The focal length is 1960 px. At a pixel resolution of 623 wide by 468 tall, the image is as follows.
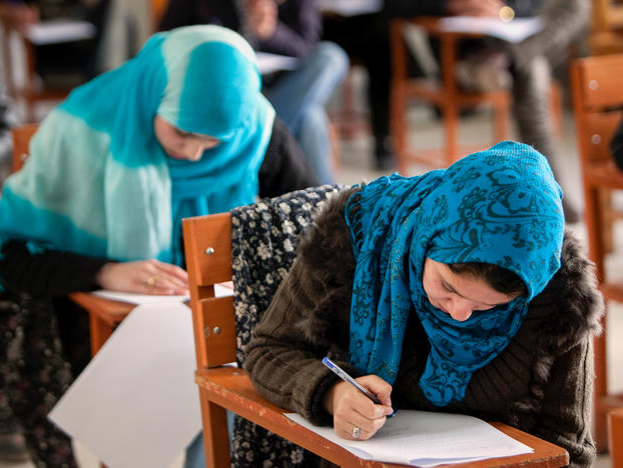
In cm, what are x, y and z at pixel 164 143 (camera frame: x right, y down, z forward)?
(-30, -18, 397)

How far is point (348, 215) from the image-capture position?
270 cm

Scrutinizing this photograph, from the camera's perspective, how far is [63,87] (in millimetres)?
11802

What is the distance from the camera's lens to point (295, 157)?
14.2 feet

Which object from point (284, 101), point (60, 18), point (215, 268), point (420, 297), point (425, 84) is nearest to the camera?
point (420, 297)

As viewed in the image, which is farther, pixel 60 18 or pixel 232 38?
pixel 60 18

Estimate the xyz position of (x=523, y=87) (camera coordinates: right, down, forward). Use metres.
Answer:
(0.92, -0.63, 8.48)

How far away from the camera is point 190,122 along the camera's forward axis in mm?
3810

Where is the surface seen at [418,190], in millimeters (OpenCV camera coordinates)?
(142, -57, 2580)

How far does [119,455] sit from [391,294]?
1058 millimetres

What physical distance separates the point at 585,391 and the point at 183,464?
68.2 inches

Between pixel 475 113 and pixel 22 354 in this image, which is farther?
pixel 475 113

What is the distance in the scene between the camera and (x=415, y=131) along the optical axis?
1281 centimetres

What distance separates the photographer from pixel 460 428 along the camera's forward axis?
2.49 metres

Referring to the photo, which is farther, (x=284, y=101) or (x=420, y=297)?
(x=284, y=101)

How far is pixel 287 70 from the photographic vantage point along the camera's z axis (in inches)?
318

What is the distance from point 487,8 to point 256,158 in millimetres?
5312

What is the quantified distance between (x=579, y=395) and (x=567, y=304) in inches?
6.1

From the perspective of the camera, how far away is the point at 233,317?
121 inches

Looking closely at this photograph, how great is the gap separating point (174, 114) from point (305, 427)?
1430mm

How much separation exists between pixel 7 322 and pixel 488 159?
1801mm

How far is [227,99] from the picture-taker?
3.82 metres

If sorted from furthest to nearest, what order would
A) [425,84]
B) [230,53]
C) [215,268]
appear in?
[425,84], [230,53], [215,268]
